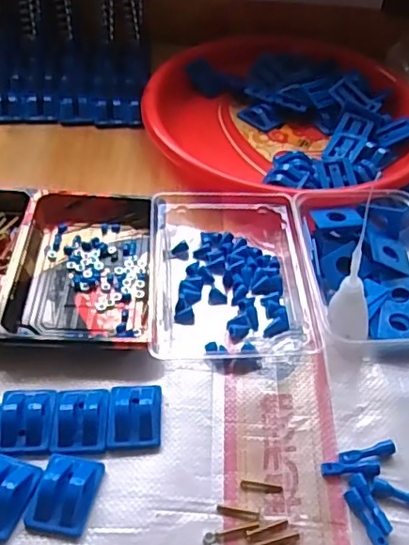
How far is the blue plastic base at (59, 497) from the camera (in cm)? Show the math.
Endpoints: (77, 457), (48, 534)
Real size ≈ 4.8 cm
Apparent size = √((77 - 48)² + (534 - 457)²) = 82 px
Focal length ≈ 590 px
Distance from the camera = focal length × real size / apparent size = 590 × 4.8 / 82 = 34.5 cm
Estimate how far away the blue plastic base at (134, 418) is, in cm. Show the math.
Endpoints: (134, 386), (134, 450)
Real size ≈ 4.1 cm
Apparent size = 450 - 386 = 64 px
Distance from the camera = focal length × real size / apparent size = 590 × 4.1 / 64 = 37.8 cm
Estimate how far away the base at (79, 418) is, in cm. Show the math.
Endpoints: (80, 390), (80, 454)
Real size ≈ 4.1 cm
Apparent size = 454 - 390 = 64 px
Distance from the camera = focal length × real size / apparent size = 590 × 4.1 / 64 = 37.8 cm
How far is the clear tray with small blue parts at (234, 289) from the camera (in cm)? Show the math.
Endpoints: (148, 318), (317, 319)
Real size ≈ 13.4 cm
Apparent size = √((317 - 148)² + (319 - 318)²) = 169 px
Distance from the camera = focal length × real size / apparent size = 590 × 13.4 / 169 = 46.8 cm
